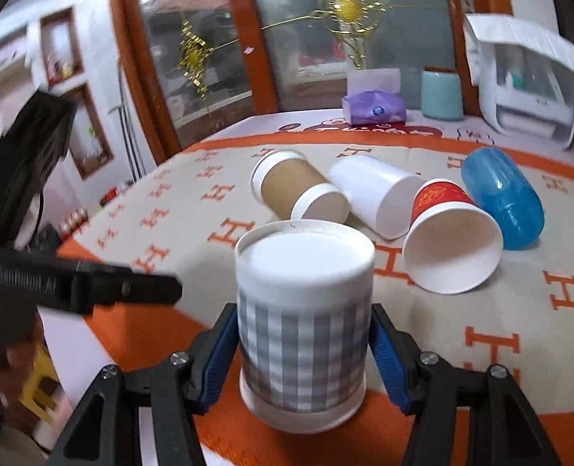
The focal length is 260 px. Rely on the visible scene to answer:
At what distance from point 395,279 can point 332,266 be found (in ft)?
0.378

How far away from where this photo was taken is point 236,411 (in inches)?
4.91

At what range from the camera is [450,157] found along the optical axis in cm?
31.9

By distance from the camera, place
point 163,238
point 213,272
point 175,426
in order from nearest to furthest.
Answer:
point 175,426 → point 213,272 → point 163,238

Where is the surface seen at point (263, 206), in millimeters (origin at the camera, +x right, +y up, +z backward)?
(-29, 32, -308)

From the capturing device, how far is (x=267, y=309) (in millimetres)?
87

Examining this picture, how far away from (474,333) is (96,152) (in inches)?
74.68

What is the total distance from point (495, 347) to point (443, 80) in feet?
1.878

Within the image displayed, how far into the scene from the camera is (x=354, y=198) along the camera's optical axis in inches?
8.45

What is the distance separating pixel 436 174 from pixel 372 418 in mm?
299

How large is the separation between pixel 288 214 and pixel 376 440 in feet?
0.594

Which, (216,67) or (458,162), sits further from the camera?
(216,67)

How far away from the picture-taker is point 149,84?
39.85 inches

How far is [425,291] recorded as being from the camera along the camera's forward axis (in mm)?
163

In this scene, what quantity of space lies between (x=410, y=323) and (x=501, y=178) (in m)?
0.155

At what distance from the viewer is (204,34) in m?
0.772

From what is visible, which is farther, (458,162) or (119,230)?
(119,230)

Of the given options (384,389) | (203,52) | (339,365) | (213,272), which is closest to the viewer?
(339,365)

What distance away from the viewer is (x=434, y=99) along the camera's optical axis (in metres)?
0.467

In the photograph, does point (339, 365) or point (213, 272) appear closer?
point (339, 365)

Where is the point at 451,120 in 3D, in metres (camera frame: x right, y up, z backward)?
(0.387, 0.276, -0.472)

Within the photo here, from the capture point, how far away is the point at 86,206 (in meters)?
1.193

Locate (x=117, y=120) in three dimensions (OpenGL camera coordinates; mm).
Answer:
(-1033, 679, -1175)
